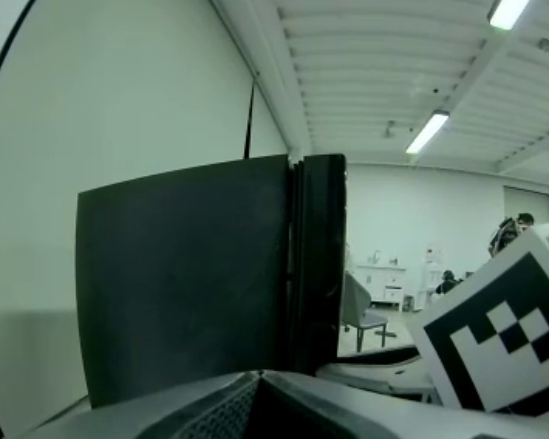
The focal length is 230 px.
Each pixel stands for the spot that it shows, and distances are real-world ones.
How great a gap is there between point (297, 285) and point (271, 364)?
0.08m

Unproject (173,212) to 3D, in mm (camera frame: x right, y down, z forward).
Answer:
(-111, -10, 246)

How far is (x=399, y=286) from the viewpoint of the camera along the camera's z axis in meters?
4.12

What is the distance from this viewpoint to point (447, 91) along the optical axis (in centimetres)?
254.0

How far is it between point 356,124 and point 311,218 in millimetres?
4149

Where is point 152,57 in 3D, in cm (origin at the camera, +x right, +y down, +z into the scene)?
(-54.3, -76.8, 91.8)

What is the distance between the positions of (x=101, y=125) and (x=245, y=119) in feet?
5.05

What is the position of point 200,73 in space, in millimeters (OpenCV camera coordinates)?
(-443, -923, 1331)

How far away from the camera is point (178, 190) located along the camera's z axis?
0.813 feet

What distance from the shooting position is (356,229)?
182.61 inches

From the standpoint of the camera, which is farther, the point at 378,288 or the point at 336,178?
the point at 378,288

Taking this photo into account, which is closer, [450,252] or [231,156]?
[231,156]

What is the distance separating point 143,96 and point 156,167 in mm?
327

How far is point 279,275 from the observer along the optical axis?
0.670 ft

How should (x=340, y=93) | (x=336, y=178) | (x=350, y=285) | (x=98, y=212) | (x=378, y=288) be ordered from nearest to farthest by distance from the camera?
1. (x=336, y=178)
2. (x=98, y=212)
3. (x=350, y=285)
4. (x=340, y=93)
5. (x=378, y=288)

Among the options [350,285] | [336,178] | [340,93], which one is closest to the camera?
[336,178]

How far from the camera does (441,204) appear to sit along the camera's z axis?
442.0 centimetres

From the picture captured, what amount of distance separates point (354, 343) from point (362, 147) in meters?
3.73

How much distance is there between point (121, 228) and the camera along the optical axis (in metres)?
0.27

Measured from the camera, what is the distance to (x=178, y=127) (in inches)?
46.34

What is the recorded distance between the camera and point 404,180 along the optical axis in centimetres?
463.4

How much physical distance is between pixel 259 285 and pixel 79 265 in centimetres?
31.6
